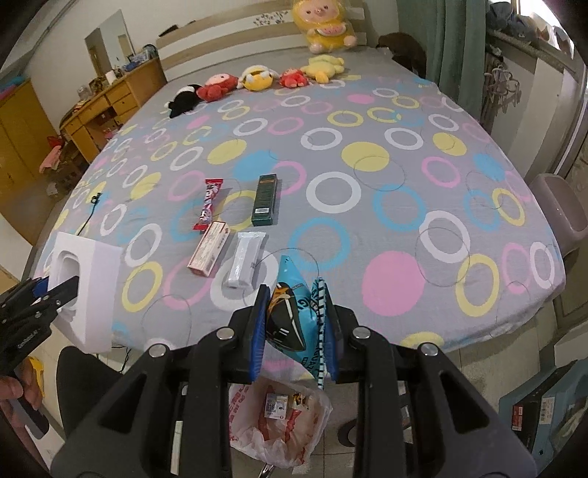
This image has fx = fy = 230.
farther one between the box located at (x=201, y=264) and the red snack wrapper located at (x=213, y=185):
The red snack wrapper
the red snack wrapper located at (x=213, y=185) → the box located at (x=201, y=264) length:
7.1 in
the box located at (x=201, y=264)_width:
1.6 in
